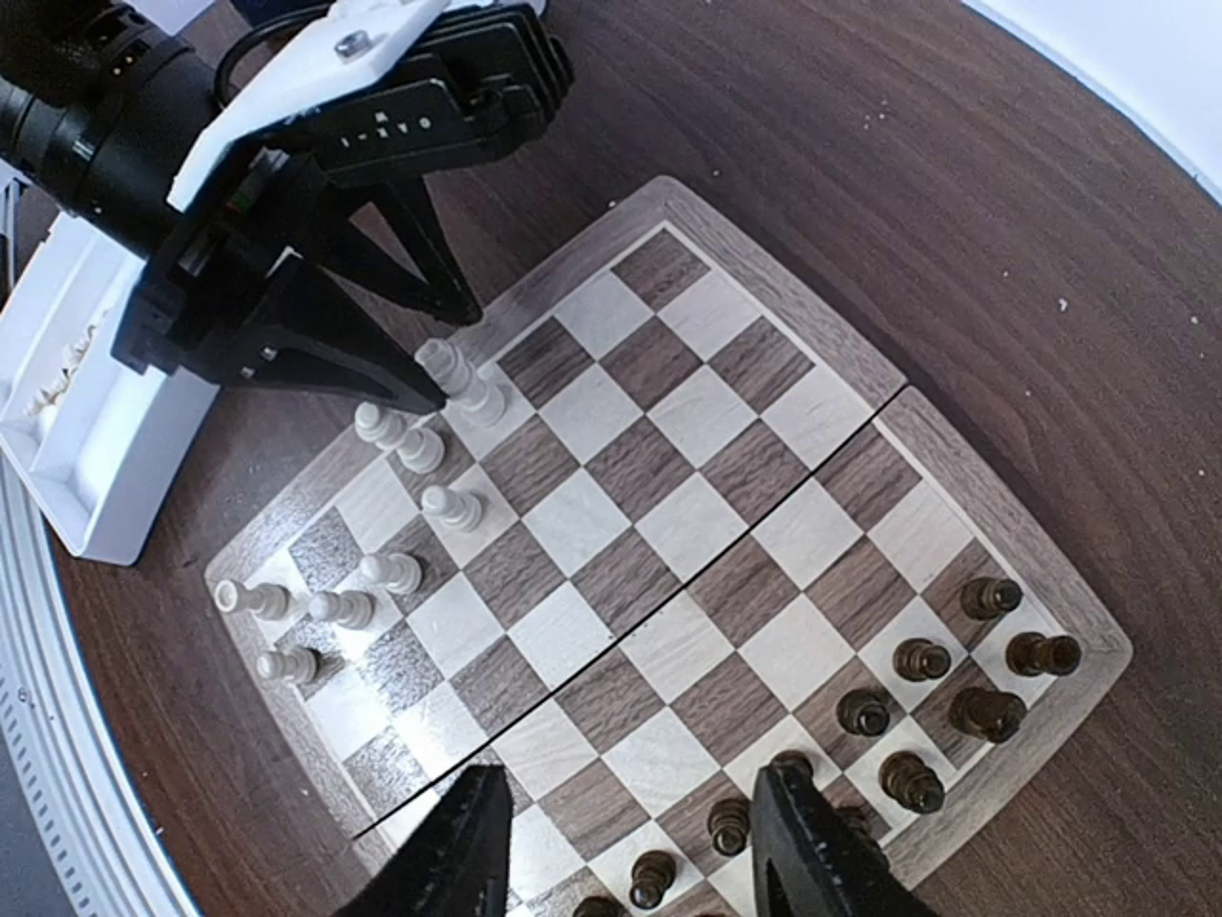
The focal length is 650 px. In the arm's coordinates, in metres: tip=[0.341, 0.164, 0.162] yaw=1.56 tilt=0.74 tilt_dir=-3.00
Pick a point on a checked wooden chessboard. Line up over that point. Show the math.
Checked wooden chessboard: at (732, 511)
Spot straight below the gripper: (684, 723)
Gap right in the image ≈ 0.019 m
Gap up in the image ≈ 0.075 m
Image right, in the arm's axes = (cos(yaw), sin(yaw)) = (cos(1.56), sin(1.56)) = (0.011, 1.000)
Image up, in the arm's axes = (-sin(yaw), cos(yaw)) = (-1.000, 0.011)
Move = gap right * image right + gap up * image up = 0.019 * (0.011, 1.000) + 0.075 * (-1.000, 0.011) = (-0.075, 0.020) m
Goal = tip + move = (0.341, 0.164) + (-0.075, 0.020) = (0.266, 0.184) m
Length of the move = sqrt((-0.075)^2 + 0.020^2) = 0.078 m
Lined up already (within 0.02 m)? 0.078 >= 0.02, so no
